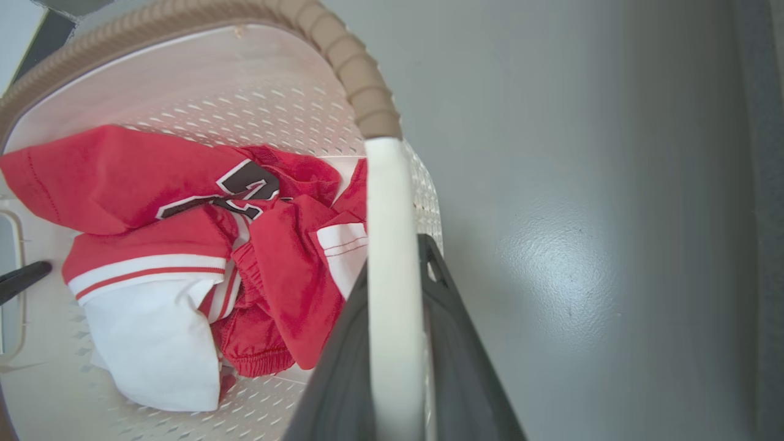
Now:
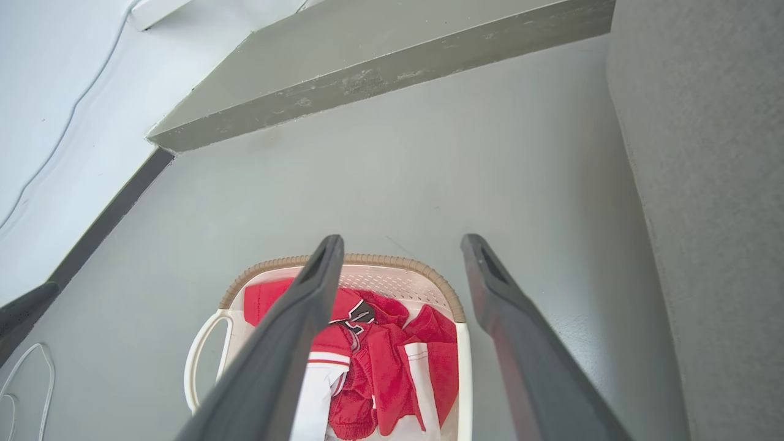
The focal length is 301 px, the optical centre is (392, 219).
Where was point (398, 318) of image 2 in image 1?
[317, 186]
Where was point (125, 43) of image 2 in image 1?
out of view
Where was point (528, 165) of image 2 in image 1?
out of view
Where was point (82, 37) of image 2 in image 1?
out of view
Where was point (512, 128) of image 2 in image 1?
out of view
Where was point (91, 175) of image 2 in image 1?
out of view
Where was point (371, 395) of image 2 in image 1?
[275, 312]
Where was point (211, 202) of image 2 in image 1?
hidden
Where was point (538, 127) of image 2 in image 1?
out of view
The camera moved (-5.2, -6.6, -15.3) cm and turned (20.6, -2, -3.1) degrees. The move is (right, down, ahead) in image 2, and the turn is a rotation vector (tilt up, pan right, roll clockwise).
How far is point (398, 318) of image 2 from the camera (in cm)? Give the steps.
In image 1: (317, 186)
Lens distortion: small
Without the rotation = (317, 186) rotated by (-20.6, 2, 3.1) degrees = (325, 292)
Disparity in x = 325 - 398 = -73 px
Pixels from centre = 325 - 392 = -67 px
Depth = (focal length × move right - pixels from centre × move ahead) / disparity = (301 × (-5.2) - (-67) × (-15.3)) / (-73) = (-1565.2 - 1025.1) / (-73) = -2590.3 / (-73) = 35.5 cm
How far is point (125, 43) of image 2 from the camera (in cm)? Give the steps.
In image 1: out of view, so can't triangulate
Estimated depth ≈ 57.0 cm
